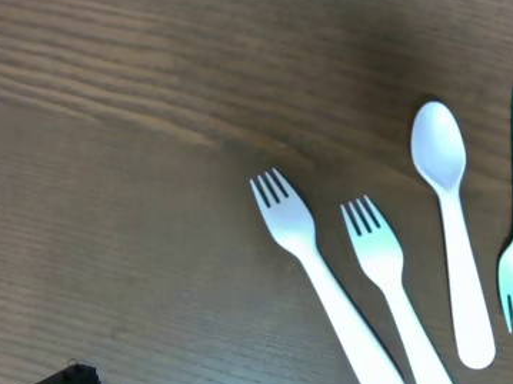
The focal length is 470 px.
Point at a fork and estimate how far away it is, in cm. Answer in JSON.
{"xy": [379, 254], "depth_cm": 27.7}
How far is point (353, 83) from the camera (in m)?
0.30
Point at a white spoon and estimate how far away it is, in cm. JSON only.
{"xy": [440, 156], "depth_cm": 28.9}
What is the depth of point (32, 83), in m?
0.29
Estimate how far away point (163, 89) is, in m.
0.29
